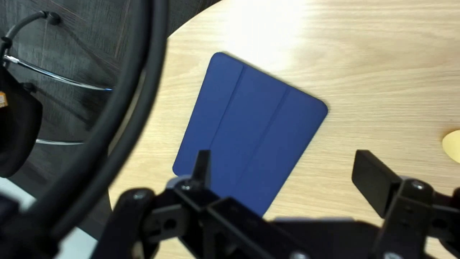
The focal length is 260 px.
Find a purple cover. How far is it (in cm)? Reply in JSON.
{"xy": [248, 133], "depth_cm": 44.6}
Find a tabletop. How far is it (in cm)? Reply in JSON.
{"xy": [377, 90], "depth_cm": 37.3}
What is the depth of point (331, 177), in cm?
44.2
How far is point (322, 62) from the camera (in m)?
0.375
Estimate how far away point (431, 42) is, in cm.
32.8
